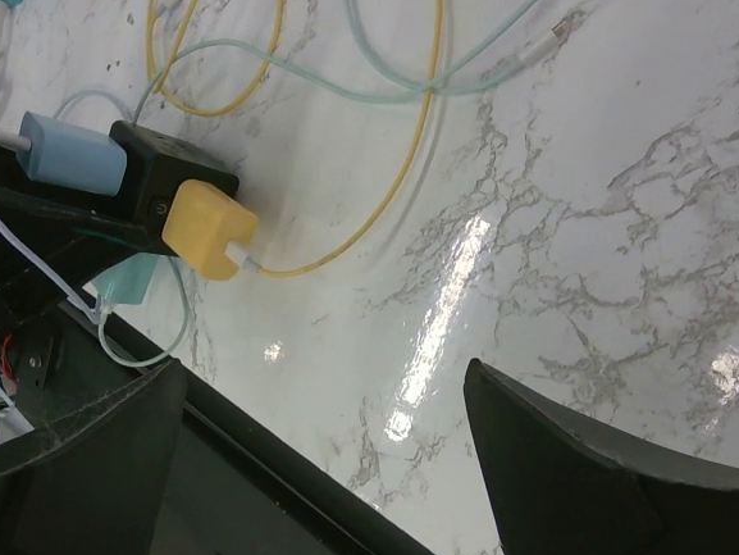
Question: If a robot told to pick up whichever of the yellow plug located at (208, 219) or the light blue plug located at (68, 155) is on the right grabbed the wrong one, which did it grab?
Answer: the light blue plug

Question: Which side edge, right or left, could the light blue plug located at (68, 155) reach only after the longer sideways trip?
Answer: right

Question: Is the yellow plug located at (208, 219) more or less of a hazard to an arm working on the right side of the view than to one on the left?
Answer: less

